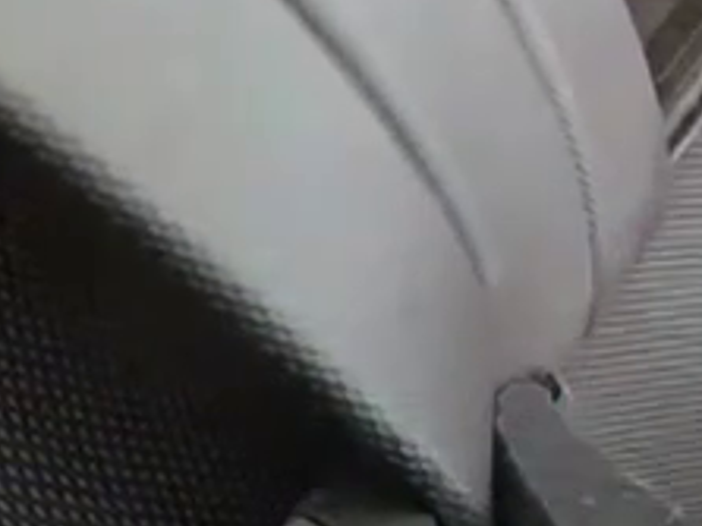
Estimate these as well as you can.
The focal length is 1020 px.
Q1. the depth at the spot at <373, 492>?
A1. 7.7 cm.

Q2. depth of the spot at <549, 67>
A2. 10.5 cm.

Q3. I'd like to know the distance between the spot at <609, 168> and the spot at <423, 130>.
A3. 3.2 cm.

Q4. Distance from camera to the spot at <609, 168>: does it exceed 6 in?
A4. No.

